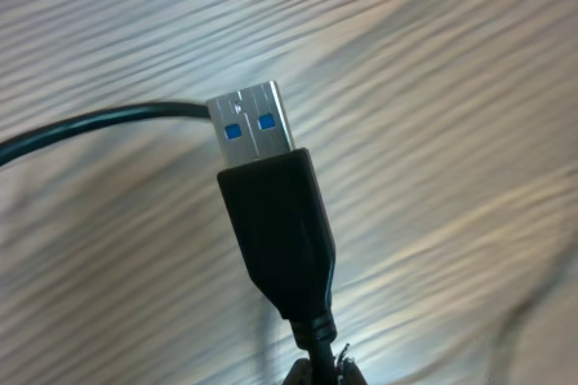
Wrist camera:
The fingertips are 4.9 inches off the work surface.
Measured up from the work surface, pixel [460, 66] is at 0.0 inches.
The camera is 8.3 inches above the work surface.
